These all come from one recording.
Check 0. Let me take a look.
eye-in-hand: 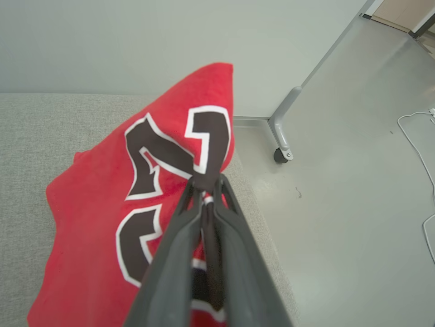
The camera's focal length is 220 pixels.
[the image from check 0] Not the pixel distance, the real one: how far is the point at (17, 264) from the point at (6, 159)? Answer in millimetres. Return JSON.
{"result_mm": 117}

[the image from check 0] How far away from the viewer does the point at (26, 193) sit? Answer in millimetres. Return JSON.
{"result_mm": 216}

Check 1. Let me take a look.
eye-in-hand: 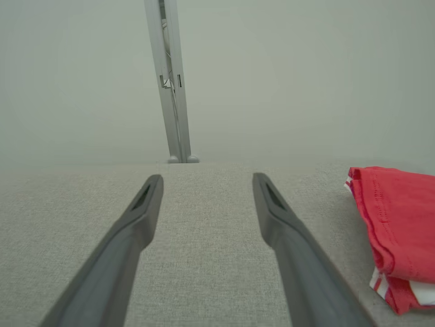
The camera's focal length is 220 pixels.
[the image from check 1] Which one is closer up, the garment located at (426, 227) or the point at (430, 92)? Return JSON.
{"result": "garment located at (426, 227)"}

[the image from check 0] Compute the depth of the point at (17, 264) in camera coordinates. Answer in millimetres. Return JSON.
{"result_mm": 184}

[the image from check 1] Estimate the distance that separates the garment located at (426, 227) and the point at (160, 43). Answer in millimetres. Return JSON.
{"result_mm": 656}

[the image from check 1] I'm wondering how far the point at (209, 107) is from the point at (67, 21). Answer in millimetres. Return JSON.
{"result_mm": 468}

